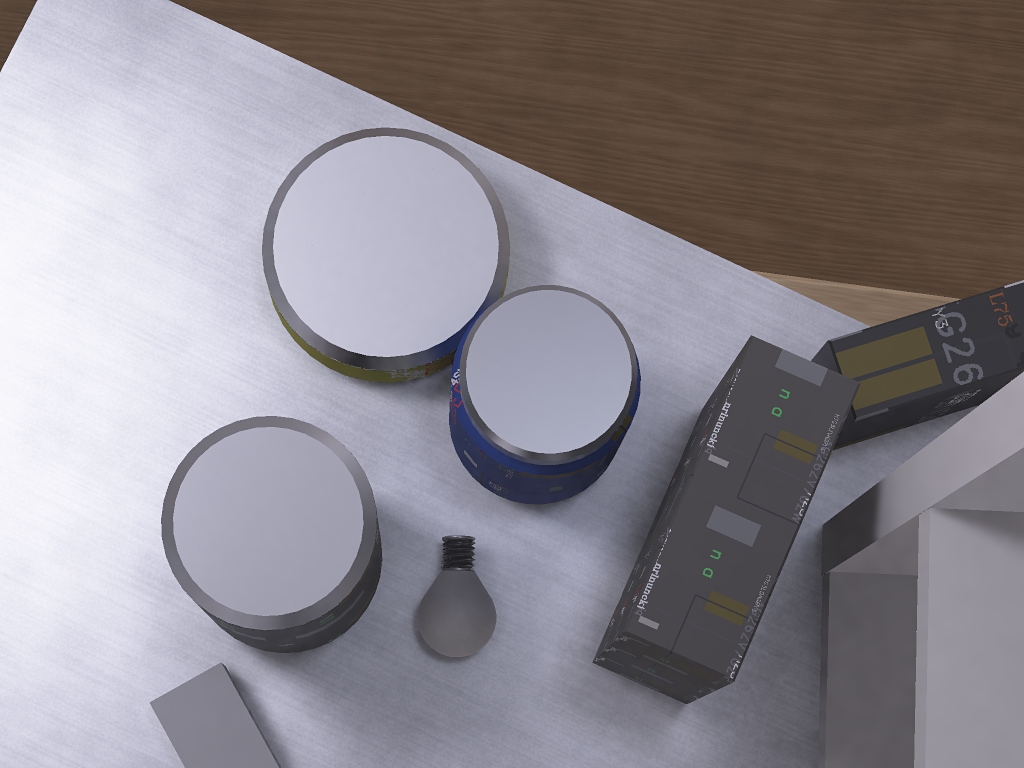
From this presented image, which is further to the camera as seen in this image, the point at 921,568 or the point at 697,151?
the point at 697,151

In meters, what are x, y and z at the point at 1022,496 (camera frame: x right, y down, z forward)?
(0.134, 0.030, 0.748)

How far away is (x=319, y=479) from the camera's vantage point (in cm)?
86.9

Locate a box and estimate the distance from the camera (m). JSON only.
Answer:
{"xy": [727, 523], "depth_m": 0.839}

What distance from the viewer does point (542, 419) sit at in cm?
88.8

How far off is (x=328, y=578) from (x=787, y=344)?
22.0 cm

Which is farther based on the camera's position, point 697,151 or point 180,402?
point 697,151

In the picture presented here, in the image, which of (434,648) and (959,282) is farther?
(959,282)

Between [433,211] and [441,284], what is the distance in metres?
0.03

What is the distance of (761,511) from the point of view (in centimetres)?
84.0

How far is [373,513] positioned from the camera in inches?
34.29

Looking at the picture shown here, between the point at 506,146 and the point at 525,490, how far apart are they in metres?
0.83

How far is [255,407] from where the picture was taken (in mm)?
995

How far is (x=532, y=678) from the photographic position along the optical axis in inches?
38.71

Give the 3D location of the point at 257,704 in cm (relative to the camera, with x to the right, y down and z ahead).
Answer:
(-8.8, 11.0, 97.9)

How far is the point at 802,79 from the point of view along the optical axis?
5.823ft

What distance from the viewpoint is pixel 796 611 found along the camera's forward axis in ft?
3.25

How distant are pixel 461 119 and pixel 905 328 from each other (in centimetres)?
87.2
